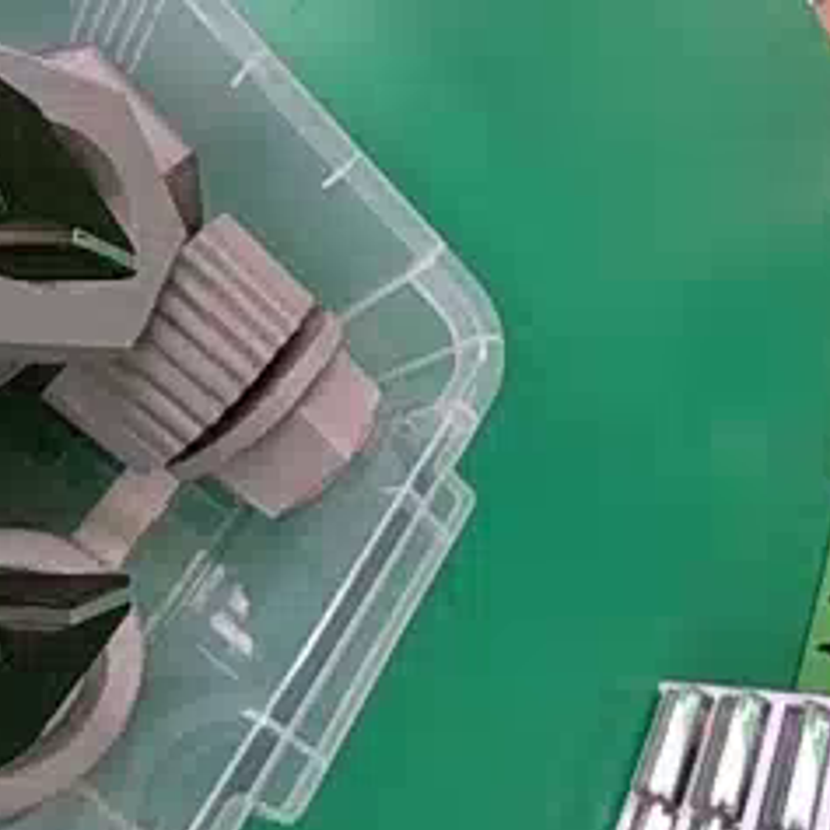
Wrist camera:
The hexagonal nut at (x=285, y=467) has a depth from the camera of 31.4 centimetres.
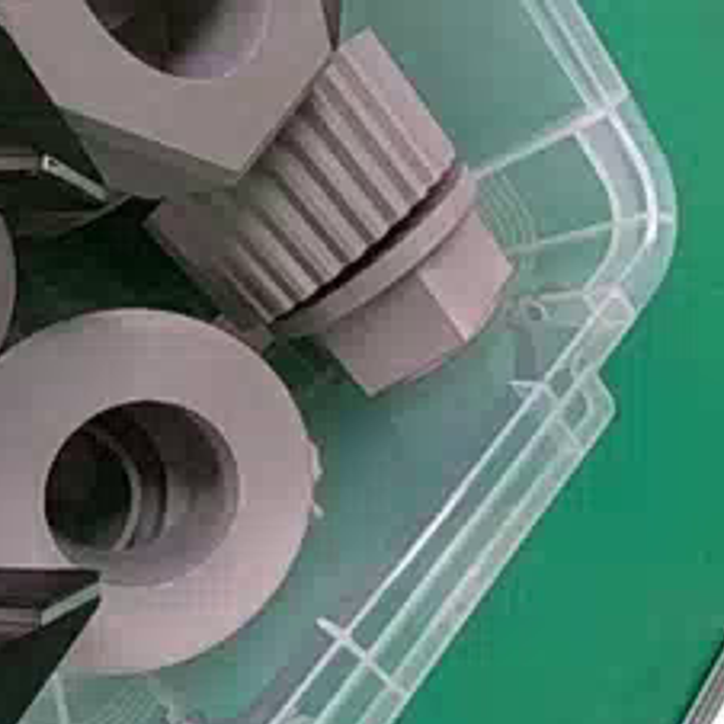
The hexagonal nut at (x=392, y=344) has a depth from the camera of 25.1 centimetres.
